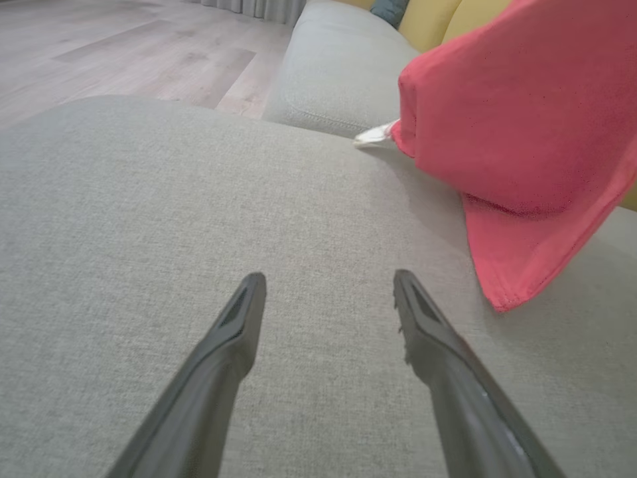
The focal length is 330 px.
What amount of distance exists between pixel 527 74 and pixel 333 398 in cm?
23.1

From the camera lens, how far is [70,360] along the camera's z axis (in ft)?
0.480

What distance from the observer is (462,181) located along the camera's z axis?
276 mm

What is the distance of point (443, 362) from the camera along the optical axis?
0.234 ft

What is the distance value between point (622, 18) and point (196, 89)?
1.551 meters

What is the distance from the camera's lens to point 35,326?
0.505 feet

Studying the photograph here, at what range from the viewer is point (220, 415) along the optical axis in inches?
2.65

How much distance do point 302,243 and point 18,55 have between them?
181.6 centimetres

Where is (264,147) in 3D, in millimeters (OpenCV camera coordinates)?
(-56, -94, 337)

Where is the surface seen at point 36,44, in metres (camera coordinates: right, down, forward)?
(-1.283, -0.889, 1.459)

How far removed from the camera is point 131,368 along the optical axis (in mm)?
149

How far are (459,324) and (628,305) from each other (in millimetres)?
175

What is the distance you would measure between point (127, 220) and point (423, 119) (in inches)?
8.99

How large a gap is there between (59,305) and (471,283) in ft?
0.832

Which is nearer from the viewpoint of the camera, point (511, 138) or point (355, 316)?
point (355, 316)

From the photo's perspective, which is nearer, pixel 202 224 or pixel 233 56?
pixel 202 224

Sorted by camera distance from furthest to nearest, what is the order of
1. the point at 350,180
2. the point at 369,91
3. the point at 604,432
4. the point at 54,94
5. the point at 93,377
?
the point at 54,94, the point at 369,91, the point at 350,180, the point at 604,432, the point at 93,377

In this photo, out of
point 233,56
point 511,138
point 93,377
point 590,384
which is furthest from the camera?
point 233,56

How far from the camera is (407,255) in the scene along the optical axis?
0.242 m

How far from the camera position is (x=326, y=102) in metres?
0.590

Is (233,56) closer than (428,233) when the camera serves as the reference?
No

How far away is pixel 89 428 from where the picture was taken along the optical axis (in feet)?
0.426

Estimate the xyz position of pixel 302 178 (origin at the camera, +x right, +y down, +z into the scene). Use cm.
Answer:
(-1.5, -5.4, 29.6)
